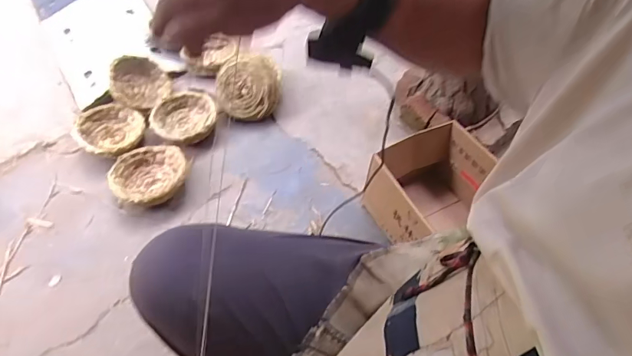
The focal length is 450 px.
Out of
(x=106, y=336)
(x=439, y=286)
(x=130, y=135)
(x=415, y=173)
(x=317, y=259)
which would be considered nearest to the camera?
(x=439, y=286)

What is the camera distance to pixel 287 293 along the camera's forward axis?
475 millimetres

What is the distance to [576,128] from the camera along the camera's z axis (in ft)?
1.06

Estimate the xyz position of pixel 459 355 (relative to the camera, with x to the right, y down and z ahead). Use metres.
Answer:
(0.106, 0.131, 0.329)

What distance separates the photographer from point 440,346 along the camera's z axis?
0.35 m

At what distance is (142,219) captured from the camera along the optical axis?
1.08 m

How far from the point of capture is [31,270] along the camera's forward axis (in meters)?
1.02

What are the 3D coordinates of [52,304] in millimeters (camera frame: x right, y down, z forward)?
(-567, 273, 959)

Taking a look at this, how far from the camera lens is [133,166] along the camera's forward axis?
1.15 metres

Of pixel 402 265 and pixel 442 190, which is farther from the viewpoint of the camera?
pixel 442 190

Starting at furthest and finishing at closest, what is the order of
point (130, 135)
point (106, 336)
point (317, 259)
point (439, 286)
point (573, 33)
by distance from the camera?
point (130, 135) > point (106, 336) > point (317, 259) > point (439, 286) > point (573, 33)

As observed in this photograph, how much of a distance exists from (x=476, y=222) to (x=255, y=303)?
240 mm

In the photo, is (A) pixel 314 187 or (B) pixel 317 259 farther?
(A) pixel 314 187

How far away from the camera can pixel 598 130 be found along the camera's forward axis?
0.30 metres

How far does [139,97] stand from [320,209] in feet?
2.14

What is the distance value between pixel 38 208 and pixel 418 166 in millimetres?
952

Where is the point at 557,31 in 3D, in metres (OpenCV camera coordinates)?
(0.199, -0.120, 0.367)

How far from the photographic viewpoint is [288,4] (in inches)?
16.61

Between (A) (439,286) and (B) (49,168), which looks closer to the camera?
(A) (439,286)

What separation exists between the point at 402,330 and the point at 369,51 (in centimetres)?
28.3

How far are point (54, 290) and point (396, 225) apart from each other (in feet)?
2.51

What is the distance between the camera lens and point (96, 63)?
4.891 ft

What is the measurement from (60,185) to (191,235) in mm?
859
